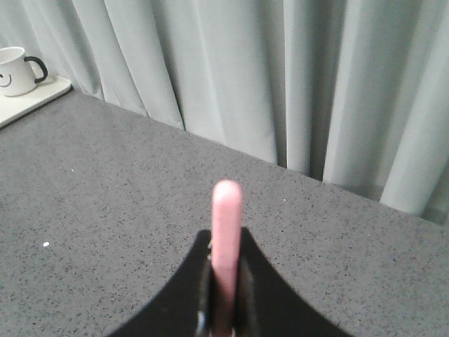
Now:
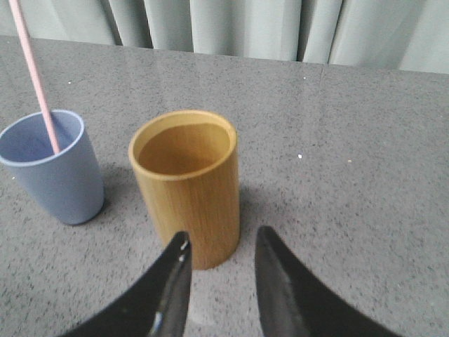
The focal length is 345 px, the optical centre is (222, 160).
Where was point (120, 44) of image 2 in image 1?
[283, 164]
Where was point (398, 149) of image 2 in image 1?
out of view
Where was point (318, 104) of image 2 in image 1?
out of view
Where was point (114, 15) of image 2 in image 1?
[288, 139]
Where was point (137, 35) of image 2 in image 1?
[309, 161]
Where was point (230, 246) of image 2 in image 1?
out of view
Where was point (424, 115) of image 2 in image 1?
out of view
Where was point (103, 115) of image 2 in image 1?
hidden
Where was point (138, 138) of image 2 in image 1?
out of view
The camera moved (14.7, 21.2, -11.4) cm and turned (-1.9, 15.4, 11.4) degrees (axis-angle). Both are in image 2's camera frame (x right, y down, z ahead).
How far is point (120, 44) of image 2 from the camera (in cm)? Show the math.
Same point in image 1: (283, 164)
Lens distortion: small
With the camera's turn undone = (283, 164) rotated by (1.9, -15.4, -11.4) degrees = (189, 150)
Disparity in y = 150 − 44 = 106 px
Pixels from centre = 150 − 160 = -10 px
Depth = (focal length × move down − pixels from centre × move ahead) ÷ disparity = (345 × 21.2 − (-10) × (-11.4)) ÷ 106 = (7314 − 114) ÷ 106 = 7200 ÷ 106 = 67.9 cm
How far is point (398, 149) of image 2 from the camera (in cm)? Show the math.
Same point in image 1: out of view, so can't triangulate
Depth ≈ 42.6 cm
